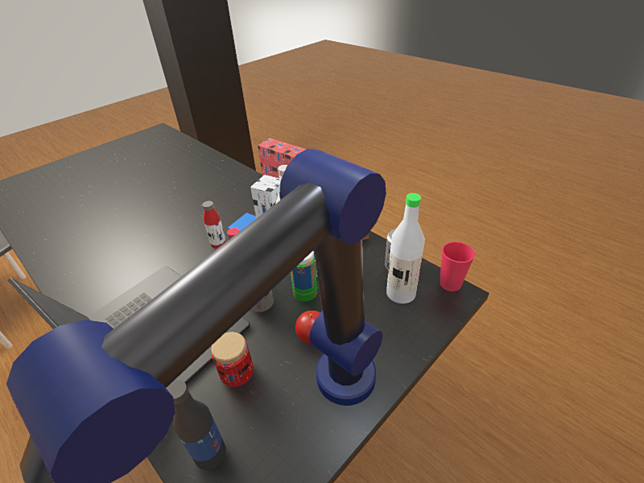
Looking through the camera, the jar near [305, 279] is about 966mm away.
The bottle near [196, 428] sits 632mm from the camera.
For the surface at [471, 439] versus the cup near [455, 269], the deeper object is the surface at [471, 439].
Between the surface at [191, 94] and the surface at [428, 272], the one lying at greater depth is the surface at [191, 94].
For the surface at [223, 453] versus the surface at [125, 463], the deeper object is the surface at [223, 453].
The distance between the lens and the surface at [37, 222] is 1347mm.
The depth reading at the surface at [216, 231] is 1161mm.
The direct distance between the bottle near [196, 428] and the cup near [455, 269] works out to 672mm.
